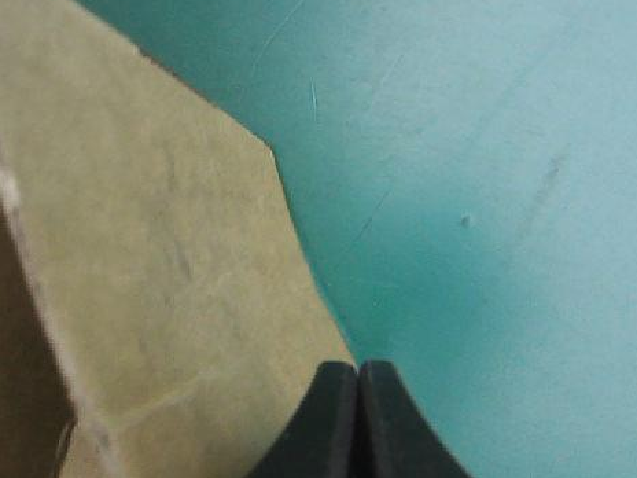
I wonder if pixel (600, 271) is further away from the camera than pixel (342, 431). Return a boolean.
true
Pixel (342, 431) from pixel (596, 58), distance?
8.1 in
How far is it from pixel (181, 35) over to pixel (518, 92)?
5.3 in
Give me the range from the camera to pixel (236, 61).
10.7 in
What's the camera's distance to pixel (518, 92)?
10.0 in
